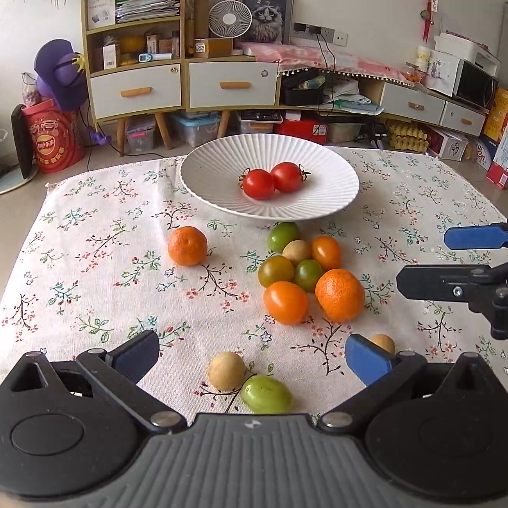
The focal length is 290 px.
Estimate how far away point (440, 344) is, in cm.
21.6
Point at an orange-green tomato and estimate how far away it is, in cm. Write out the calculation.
Pixel: (277, 269)
Edge pixels: (257, 275), (293, 265)
Size in the image = √((293 − 257)² + (275 − 265)²) = 37 px
Real size ≈ 3.1 cm
Depth = focal length × real size / size in the image = 290 × 3.1 / 37 = 24.3 cm
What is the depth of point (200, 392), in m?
0.186
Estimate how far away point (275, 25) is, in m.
0.997
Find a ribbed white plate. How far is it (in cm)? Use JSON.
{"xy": [212, 170], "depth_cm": 34.3}
